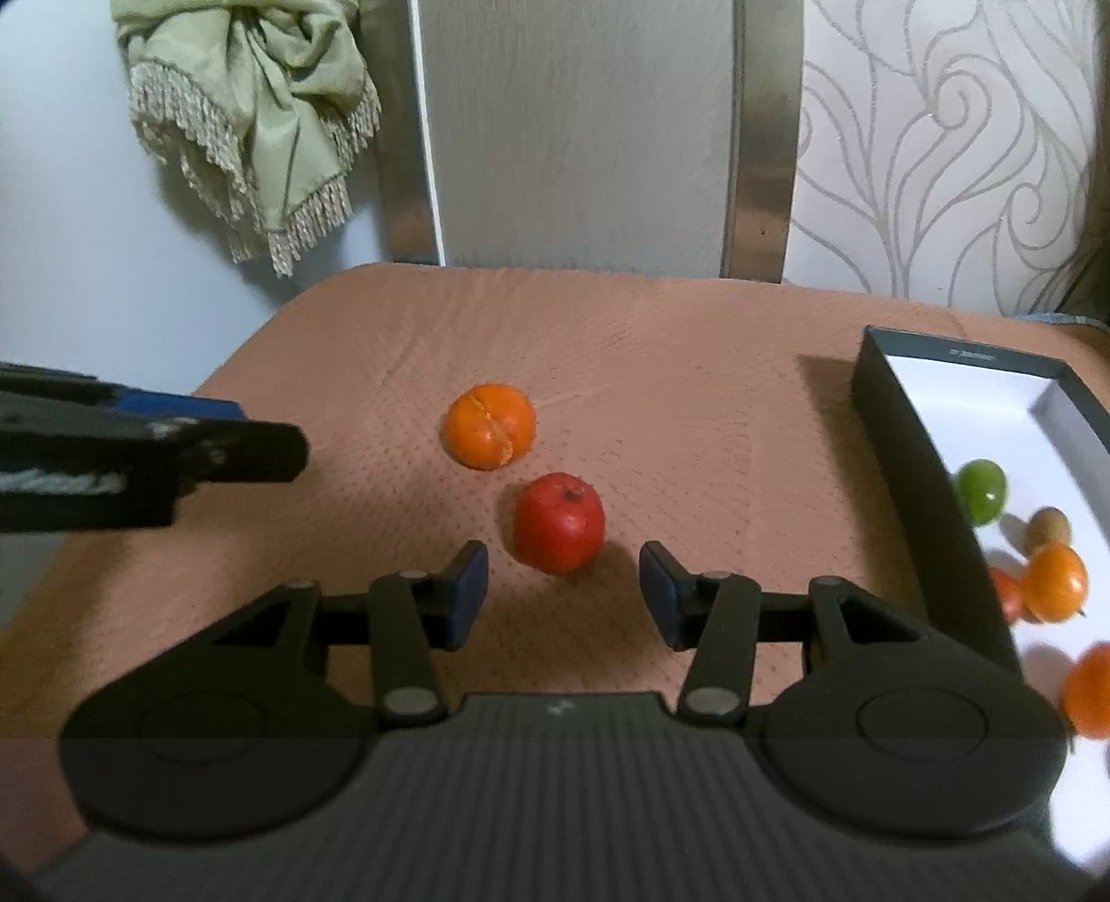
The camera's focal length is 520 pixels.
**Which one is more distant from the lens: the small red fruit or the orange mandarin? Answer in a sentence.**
Checking the small red fruit against the orange mandarin, the farther from the camera turns out to be the orange mandarin.

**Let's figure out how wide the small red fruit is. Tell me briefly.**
The small red fruit has a width of 3.3 centimetres.

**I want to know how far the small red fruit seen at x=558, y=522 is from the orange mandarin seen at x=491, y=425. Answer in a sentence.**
The real-world distance between the small red fruit and the orange mandarin is approximately 6.2 centimetres.

